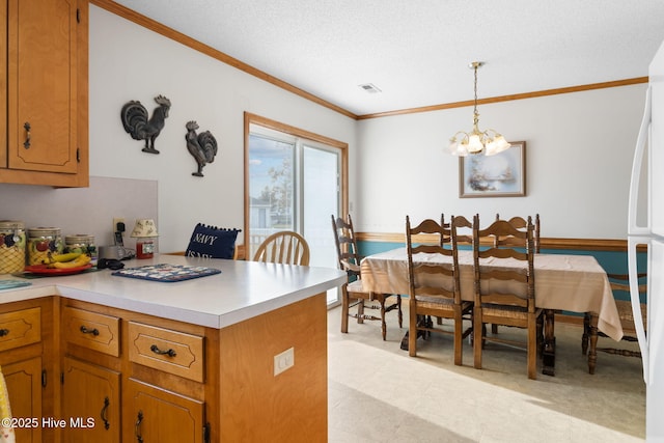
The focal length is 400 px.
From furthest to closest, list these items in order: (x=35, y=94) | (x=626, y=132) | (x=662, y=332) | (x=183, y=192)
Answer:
(x=626, y=132), (x=183, y=192), (x=35, y=94), (x=662, y=332)

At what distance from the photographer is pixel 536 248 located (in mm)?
3672

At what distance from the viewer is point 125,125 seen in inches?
97.5

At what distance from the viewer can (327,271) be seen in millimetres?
1806

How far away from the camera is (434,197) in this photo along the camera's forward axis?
4.90m

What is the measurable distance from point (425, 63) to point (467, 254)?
5.80ft

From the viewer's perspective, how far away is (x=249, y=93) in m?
3.50

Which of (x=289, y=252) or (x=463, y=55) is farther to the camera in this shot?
(x=463, y=55)

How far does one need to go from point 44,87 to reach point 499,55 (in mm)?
3160

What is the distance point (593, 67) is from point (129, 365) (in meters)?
4.21

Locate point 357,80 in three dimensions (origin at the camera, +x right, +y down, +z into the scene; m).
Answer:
(0.25, -1.39, 3.89)

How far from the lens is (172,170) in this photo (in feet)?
9.26

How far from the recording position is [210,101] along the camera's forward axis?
3102 millimetres

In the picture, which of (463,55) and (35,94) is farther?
(463,55)

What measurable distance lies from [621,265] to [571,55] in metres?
2.16

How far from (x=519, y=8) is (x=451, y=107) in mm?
2263

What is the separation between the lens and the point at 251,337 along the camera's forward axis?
1.24 m

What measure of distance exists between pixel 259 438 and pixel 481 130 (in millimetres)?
4289

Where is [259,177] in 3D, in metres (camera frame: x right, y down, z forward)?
(-0.71, -0.43, 3.91)

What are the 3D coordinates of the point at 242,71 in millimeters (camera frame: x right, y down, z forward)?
(-775, -1299, 3416)

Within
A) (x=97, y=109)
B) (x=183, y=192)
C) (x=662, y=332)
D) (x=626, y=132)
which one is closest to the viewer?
(x=662, y=332)

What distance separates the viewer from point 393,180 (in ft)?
16.9

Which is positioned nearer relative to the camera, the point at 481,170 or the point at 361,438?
the point at 361,438
